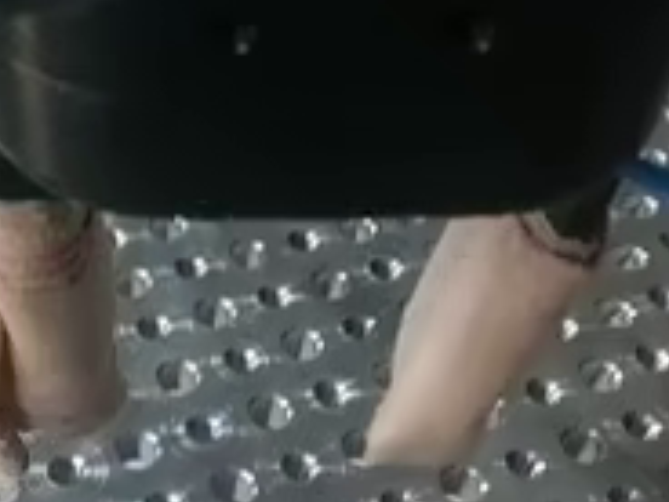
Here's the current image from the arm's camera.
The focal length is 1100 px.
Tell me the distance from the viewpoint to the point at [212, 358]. 228mm
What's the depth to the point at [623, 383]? 242mm
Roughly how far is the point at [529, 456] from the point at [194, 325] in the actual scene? 73mm
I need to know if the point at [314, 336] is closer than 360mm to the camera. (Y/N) Y
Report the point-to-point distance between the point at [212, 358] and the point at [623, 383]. 87mm
